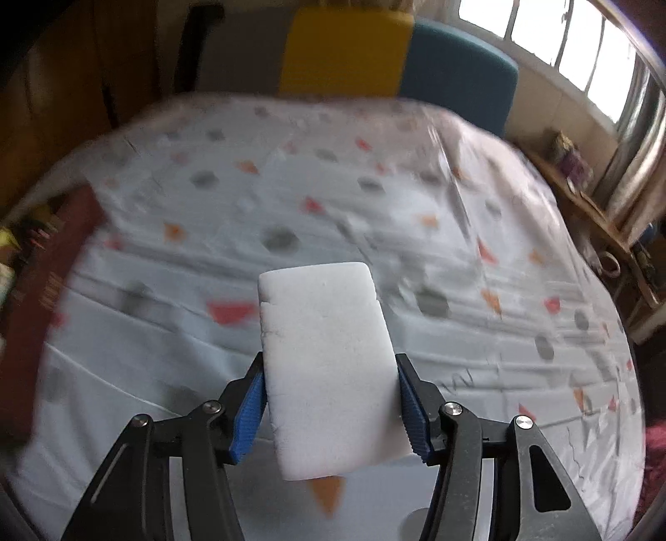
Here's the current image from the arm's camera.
Hey, how wide's the white foam sponge, in millimetres? No need to be exact. 55 mm
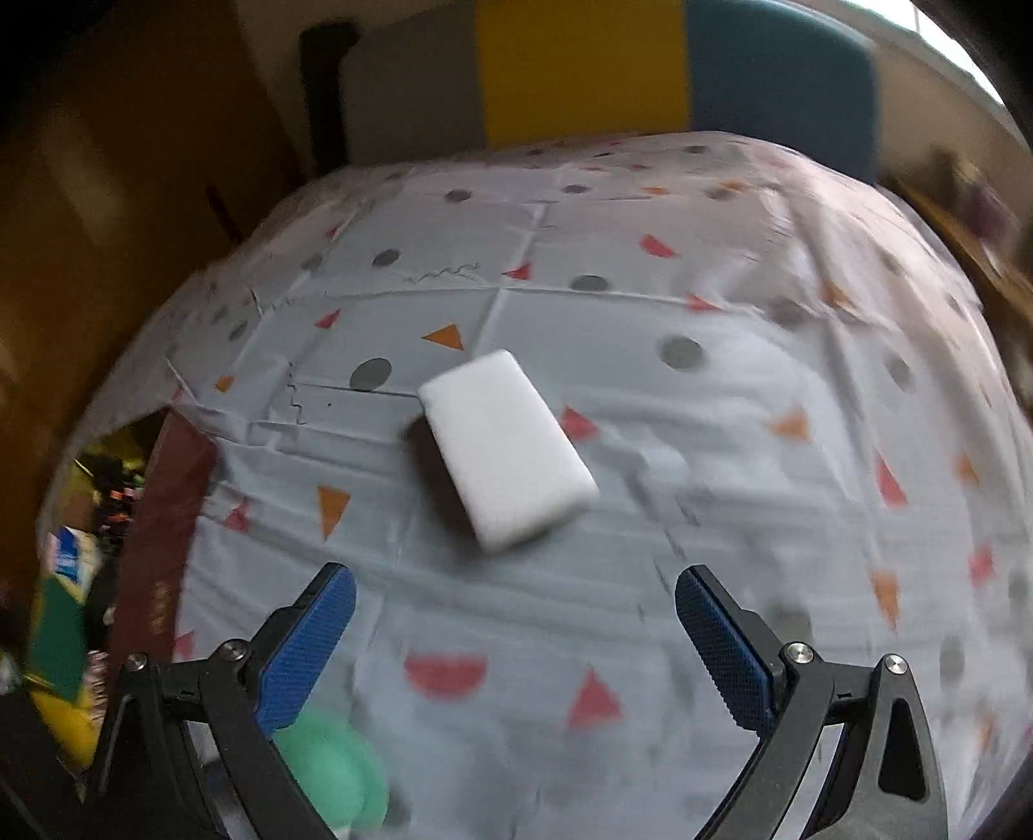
Hey, how wide's the sponge, in millimetres? No need to be exact. 57 mm
